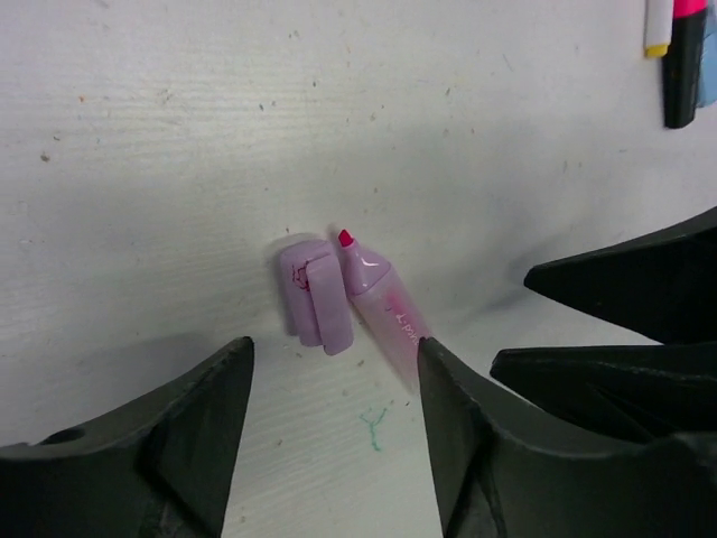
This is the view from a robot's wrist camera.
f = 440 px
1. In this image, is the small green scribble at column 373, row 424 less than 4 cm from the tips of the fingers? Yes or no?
no
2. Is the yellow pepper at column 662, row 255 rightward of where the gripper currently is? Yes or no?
I don't see any yellow pepper in this image.
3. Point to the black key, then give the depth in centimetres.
The camera can't see the black key from here.
